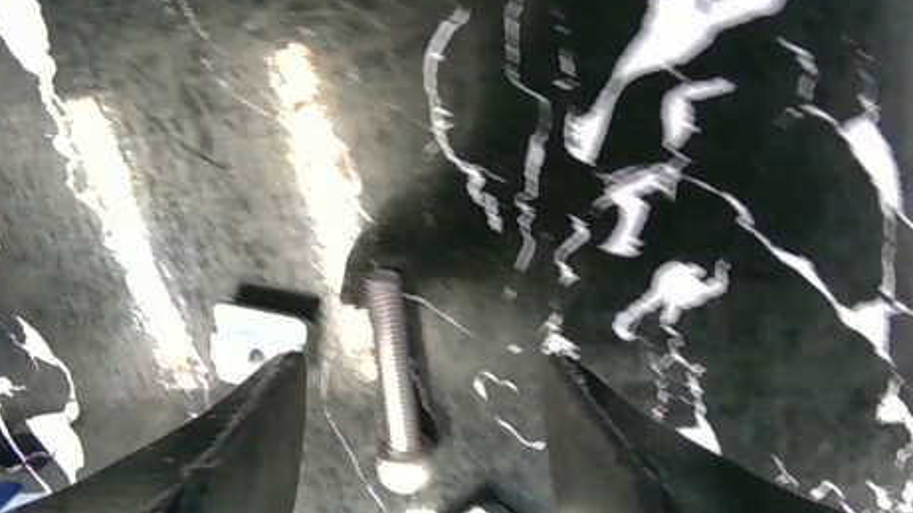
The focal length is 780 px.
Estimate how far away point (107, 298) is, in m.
0.176
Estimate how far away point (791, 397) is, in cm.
15.1
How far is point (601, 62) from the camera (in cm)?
13.1
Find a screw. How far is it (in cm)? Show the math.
Location: (406, 468)
Edge pixels: (391, 271), (406, 494)
Size in pixels = √((406 − 391)² + (494 − 271)²) = 224 px
Real size ≈ 4.9 cm
Depth = focal length × real size ÷ size in pixels = 780 × 4.9 ÷ 224 = 17.1 cm
